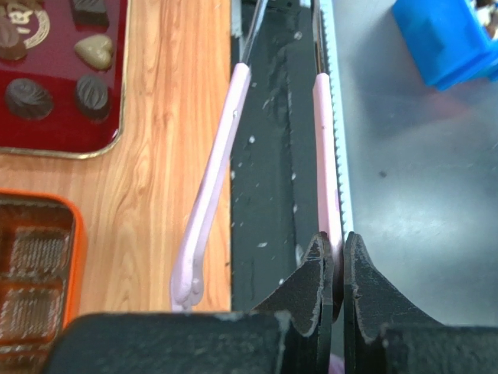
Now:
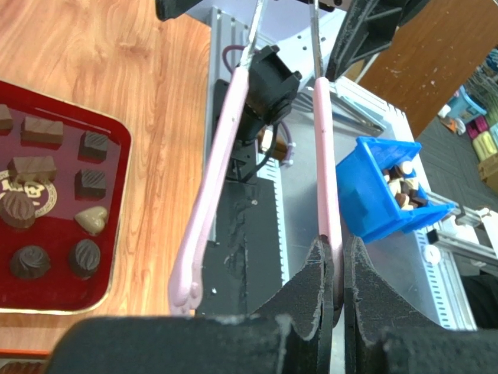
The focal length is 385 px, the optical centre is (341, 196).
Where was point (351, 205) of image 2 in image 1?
[422, 40]
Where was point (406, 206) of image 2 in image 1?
[497, 38]
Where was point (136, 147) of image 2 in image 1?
out of view
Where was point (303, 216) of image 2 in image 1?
[363, 55]
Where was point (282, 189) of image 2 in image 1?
[333, 22]
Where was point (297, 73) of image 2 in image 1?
out of view
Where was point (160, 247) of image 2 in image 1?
[184, 87]
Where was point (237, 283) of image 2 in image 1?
[280, 132]
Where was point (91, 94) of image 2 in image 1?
out of view
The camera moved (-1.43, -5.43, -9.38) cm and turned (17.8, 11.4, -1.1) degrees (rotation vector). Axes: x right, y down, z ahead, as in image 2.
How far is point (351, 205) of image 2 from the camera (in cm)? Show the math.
Match in image 1: (422, 40)
Lens distortion: small
Without the rotation = (422, 40) rotated by (-17.8, -11.4, 1.1) degrees = (342, 170)
Disparity in y = 170 - 205 = -35 px
Pixels from centre = 170 - 196 = -26 px
Depth = (focal length × move down - pixels from centre × move ahead) / disparity = (385 × (-5.43) - (-26) × (-9.38)) / (-35) = (-2090.55 - 243.88) / (-35) = -2334.43 / (-35) = 66.7 cm
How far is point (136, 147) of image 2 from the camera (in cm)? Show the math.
Match in image 1: out of view, so can't triangulate
Depth by eye ≈ 48.2 cm
